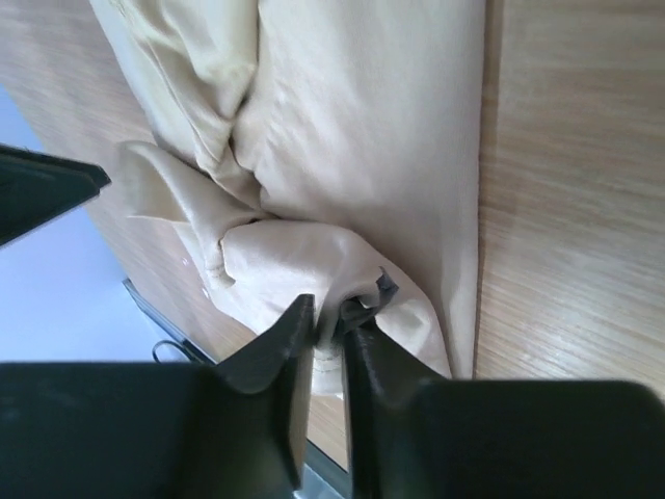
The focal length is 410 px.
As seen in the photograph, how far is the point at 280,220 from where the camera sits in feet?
0.663

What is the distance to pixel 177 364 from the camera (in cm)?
3.5

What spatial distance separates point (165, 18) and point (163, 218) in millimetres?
119

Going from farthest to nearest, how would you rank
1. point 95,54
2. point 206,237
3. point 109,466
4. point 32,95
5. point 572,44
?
point 32,95 → point 95,54 → point 206,237 → point 572,44 → point 109,466

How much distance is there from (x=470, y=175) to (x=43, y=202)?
0.214 metres

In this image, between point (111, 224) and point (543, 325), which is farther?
point (111, 224)

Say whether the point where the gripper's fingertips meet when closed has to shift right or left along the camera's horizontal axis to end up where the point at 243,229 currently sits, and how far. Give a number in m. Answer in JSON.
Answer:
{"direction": "left", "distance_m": 0.043}

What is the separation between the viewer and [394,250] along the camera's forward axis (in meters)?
0.174

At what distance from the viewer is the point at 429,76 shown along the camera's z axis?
4.72 inches

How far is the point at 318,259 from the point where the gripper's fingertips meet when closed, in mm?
26

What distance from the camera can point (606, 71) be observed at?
0.092 m

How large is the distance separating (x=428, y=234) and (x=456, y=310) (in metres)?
0.038

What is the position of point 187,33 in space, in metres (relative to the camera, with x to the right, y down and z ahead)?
(-0.058, -0.085, 0.160)

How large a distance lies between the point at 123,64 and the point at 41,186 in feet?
0.256

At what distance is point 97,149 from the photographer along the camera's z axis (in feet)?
1.301

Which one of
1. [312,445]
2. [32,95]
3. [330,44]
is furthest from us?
[312,445]

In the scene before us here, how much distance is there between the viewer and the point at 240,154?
196mm

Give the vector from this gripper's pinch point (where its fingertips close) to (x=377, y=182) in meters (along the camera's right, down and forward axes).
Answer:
(0.020, -0.044, 0.008)

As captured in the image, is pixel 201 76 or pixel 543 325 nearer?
pixel 543 325

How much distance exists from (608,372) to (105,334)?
0.900m

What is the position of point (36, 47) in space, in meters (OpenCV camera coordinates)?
(-0.249, -0.169, 0.338)

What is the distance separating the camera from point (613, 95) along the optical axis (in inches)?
3.71

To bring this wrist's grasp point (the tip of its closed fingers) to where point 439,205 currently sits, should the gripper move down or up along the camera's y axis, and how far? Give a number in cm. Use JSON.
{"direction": "up", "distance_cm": 3.4}

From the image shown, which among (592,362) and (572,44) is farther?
(592,362)

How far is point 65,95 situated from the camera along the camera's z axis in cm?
36.3

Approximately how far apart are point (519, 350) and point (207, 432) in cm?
15.7

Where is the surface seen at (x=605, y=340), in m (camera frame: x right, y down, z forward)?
(0.091, 0.031, 0.136)
